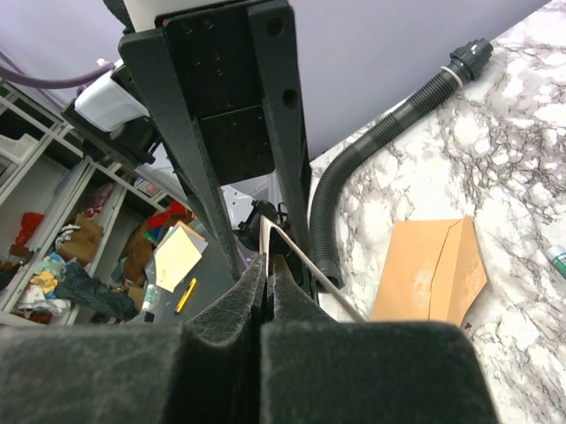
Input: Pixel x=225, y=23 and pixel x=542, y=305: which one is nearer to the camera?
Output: Checking pixel x=225, y=23 against pixel x=542, y=305, the one with less depth is pixel x=225, y=23.
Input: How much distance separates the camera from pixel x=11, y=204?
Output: From the viewpoint of this photo, pixel x=11, y=204 is 2.311 m away.
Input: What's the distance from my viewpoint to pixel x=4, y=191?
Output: The range from the camera to pixel x=4, y=191 is 2.024 m.
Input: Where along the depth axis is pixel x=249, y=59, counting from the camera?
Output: Relative to the camera, pixel x=249, y=59 sits at a depth of 0.172 m.
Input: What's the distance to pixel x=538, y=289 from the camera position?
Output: From where the picture was taken, pixel x=538, y=289 is about 0.403 m away.
